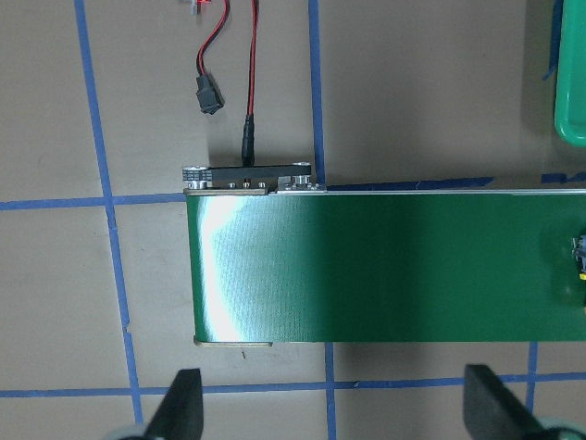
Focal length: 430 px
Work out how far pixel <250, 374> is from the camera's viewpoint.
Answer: 52.3 cm
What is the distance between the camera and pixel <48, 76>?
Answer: 46.0 cm
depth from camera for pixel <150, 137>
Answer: 46.9 cm
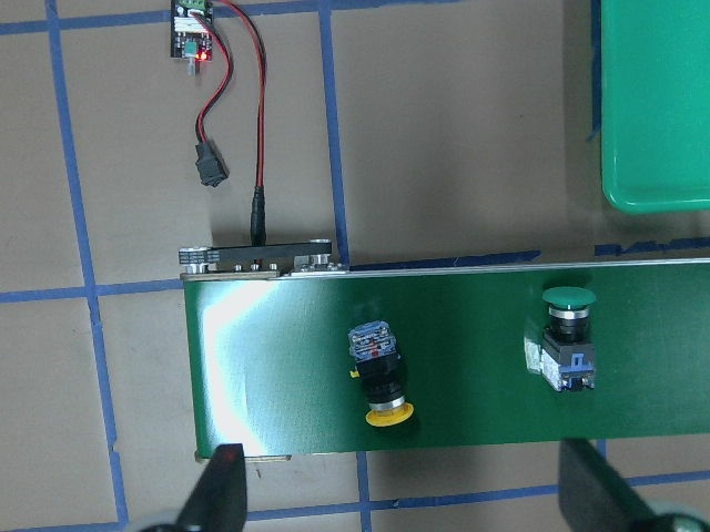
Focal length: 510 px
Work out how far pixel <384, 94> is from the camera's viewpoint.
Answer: 46.8 cm
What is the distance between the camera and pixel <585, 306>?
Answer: 40.2 cm
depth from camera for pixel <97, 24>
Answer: 45.4 cm
